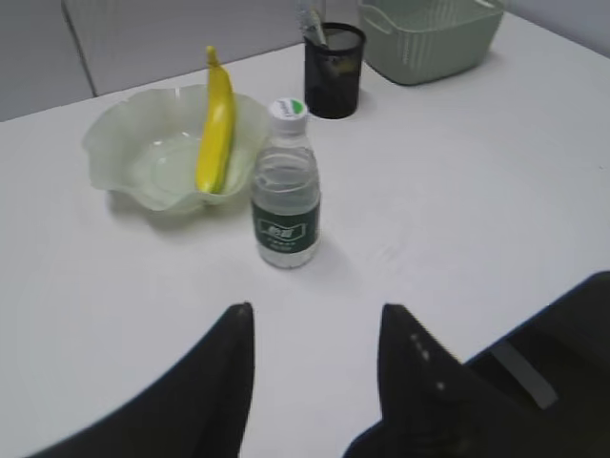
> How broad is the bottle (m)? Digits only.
0.058
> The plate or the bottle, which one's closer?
bottle
